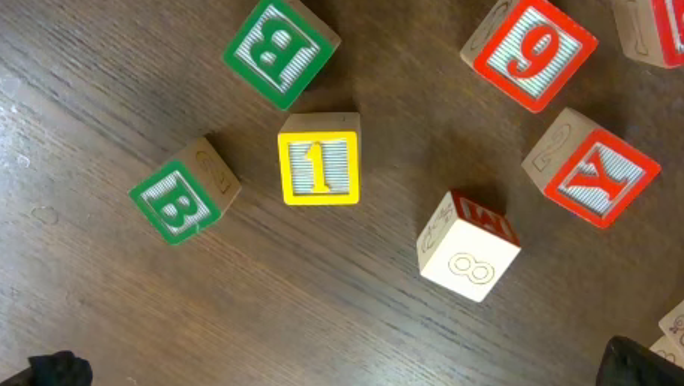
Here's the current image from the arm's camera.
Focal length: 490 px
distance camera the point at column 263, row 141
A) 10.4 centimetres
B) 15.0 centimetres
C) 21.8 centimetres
C)
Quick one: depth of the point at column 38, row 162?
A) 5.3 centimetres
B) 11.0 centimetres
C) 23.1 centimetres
C)
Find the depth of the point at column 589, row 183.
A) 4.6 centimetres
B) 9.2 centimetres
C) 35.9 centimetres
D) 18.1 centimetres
D)
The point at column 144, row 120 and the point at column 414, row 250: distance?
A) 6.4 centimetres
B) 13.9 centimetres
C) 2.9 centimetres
B)
